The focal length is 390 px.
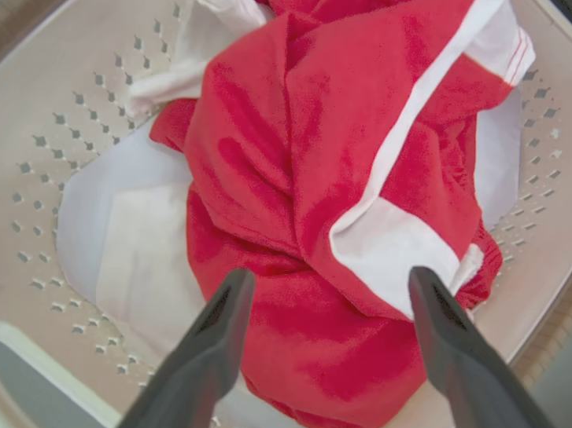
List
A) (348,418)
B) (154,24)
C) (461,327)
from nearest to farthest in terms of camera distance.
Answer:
(461,327) < (348,418) < (154,24)

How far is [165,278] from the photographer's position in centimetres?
22.4

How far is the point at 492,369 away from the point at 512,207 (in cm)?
21.2

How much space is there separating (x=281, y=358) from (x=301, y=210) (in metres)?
0.066

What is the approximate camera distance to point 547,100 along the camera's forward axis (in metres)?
0.225

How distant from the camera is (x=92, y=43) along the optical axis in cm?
17.5

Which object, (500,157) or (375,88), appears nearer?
(375,88)

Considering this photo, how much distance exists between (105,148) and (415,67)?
16.8cm

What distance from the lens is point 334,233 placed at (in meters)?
0.154

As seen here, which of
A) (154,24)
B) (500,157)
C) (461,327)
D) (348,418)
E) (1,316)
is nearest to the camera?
(461,327)

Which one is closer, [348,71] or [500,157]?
[348,71]

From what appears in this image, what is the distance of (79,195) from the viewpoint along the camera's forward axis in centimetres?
21.8

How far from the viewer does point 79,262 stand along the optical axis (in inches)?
8.26

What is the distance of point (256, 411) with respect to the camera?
0.637 feet

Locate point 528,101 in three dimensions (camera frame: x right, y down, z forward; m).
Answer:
(0.156, -0.073, 0.237)

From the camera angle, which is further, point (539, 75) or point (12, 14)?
point (539, 75)

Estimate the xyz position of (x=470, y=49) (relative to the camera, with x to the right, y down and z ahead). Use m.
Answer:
(0.087, -0.078, 0.178)

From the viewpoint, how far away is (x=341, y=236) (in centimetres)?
15.7

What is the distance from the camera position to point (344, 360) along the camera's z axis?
0.542 ft

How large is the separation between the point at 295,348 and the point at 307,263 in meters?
0.038

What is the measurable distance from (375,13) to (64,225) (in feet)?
0.601

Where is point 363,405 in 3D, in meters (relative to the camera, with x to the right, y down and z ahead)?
(0.035, 0.087, 0.163)

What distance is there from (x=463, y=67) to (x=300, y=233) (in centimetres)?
11.5
